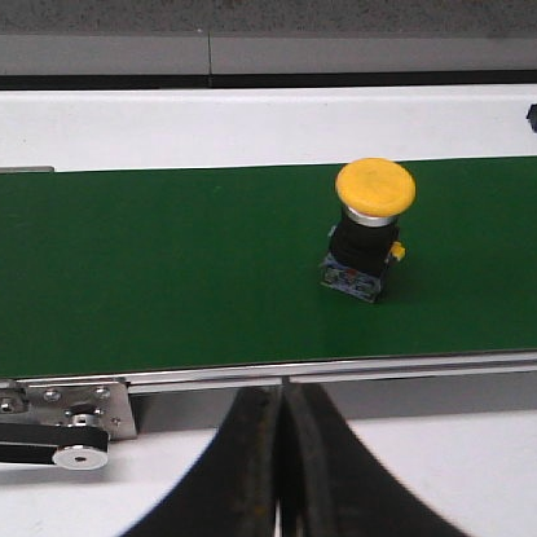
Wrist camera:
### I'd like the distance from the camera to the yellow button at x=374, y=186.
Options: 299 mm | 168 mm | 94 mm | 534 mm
299 mm

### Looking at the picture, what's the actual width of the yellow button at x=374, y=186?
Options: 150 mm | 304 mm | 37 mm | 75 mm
37 mm

